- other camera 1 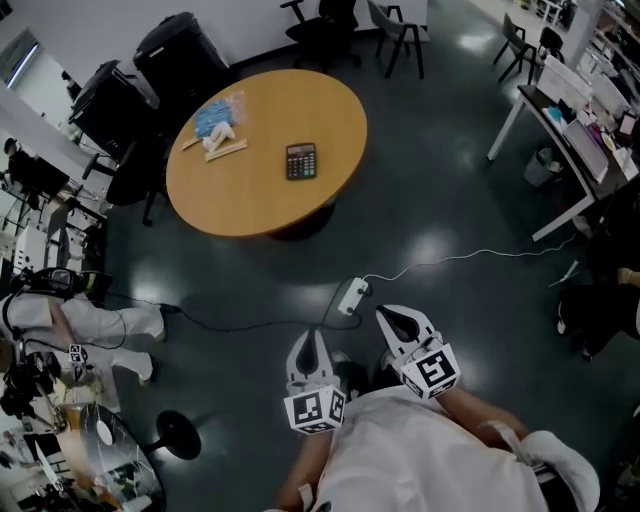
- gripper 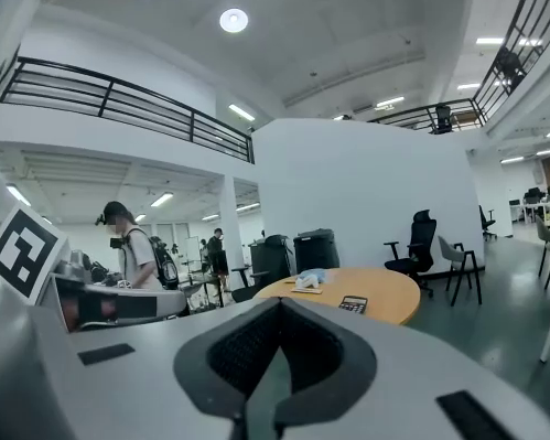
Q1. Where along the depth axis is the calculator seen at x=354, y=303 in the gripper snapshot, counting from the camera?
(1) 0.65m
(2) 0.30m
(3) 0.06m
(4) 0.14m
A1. (1)

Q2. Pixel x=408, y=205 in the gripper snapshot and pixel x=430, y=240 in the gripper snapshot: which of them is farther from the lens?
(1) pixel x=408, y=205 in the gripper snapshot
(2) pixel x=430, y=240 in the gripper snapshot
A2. (1)

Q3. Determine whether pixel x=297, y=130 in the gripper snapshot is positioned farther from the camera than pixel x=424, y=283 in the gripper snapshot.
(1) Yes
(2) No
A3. (1)

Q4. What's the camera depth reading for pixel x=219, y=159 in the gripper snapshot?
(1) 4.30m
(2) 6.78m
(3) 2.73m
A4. (3)

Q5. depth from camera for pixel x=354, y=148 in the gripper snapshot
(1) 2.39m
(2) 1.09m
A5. (1)

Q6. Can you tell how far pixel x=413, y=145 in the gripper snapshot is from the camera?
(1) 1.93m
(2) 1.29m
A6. (1)

